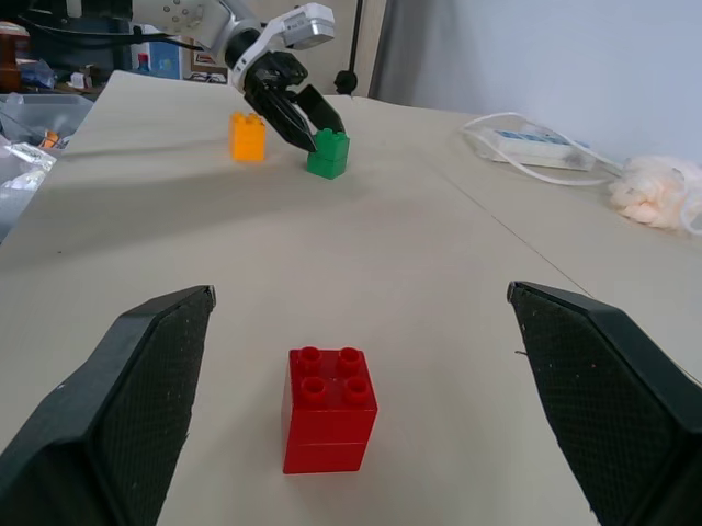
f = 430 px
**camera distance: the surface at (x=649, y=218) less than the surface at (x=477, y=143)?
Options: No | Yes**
Yes

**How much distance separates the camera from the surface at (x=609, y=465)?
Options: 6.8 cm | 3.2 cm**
6.8 cm

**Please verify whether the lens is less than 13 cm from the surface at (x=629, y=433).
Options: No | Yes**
Yes

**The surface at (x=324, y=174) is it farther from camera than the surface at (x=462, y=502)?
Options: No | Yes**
Yes

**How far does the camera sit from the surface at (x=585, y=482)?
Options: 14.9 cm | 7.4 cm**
7.4 cm

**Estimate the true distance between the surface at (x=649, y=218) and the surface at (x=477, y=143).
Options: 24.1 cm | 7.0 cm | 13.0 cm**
24.1 cm

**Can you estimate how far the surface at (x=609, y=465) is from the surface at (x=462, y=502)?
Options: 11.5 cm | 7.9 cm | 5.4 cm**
11.5 cm

